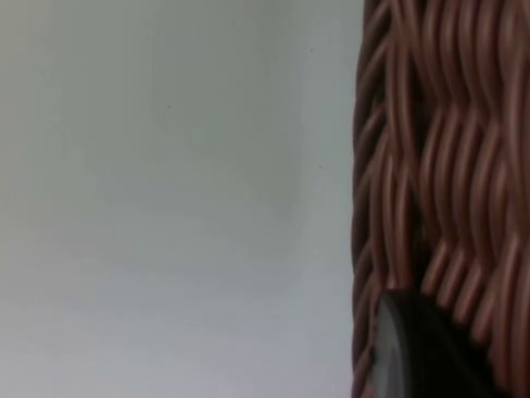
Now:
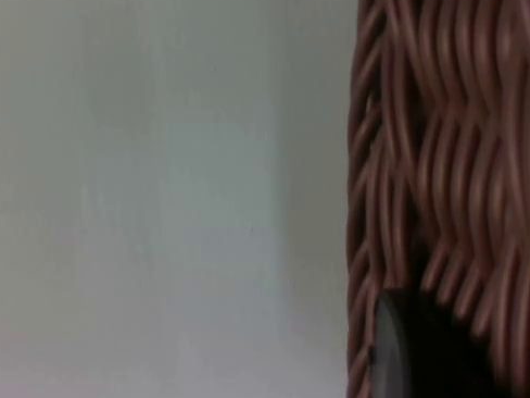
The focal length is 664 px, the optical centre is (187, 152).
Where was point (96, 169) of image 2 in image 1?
[229, 102]
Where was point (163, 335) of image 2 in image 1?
[254, 230]
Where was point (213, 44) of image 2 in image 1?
[316, 37]
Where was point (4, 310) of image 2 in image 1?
[158, 182]
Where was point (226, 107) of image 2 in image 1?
[319, 81]
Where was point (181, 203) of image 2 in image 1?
[280, 141]
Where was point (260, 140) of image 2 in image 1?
[338, 110]
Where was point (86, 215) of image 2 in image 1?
[218, 132]
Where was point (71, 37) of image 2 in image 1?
[228, 13]
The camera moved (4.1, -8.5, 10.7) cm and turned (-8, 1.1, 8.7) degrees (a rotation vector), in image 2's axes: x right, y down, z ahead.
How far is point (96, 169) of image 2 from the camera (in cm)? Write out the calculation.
Match in image 1: (229, 102)
Lens distortion: small
With the camera's turn undone = (229, 102) rotated by (8, -1.1, -8.7) degrees = (202, 3)
Shift in y = 3 - 169 = -166 px
Pixels from centre = 3 - 152 = -149 px
Depth = (focal length × move down - pixels from centre × move ahead) / shift = (664 × (-8.5) - (-149) × 10.7) / (-166) = (-5644 - (-1594.3)) / (-166) = -4049.7 / (-166) = 24.4 cm
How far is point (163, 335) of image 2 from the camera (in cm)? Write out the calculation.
Match in image 1: (254, 230)
Lens distortion: small
With the camera's turn undone = (254, 230) rotated by (8, -1.1, -8.7) degrees = (245, 127)
Shift in y = 127 - 335 = -208 px
Pixels from centre = 127 - 152 = -25 px
Depth = (focal length × move down - pixels from centre × move ahead) / shift = (664 × (-8.5) - (-25) × 10.7) / (-208) = (-5644 - (-267.5)) / (-208) = -5376.5 / (-208) = 25.8 cm
